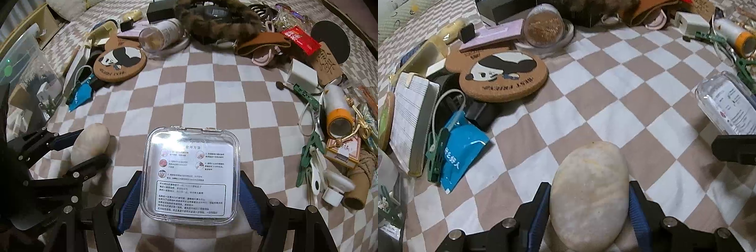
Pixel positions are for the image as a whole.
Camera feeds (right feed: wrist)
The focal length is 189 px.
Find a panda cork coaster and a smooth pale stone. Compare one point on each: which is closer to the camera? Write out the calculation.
Panda cork coaster: at (503, 75), depth ≈ 16.8 cm
Smooth pale stone: at (589, 198), depth ≈ 9.5 cm
Compare the depths: 9.5 < 16.8
Closer to the camera: smooth pale stone
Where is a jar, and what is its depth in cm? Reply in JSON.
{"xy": [545, 26], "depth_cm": 18.6}
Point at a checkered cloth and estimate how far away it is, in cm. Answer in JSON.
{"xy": [620, 88], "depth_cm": 18.1}
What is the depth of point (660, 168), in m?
0.14
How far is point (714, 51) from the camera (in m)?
0.22
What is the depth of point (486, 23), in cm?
26.7
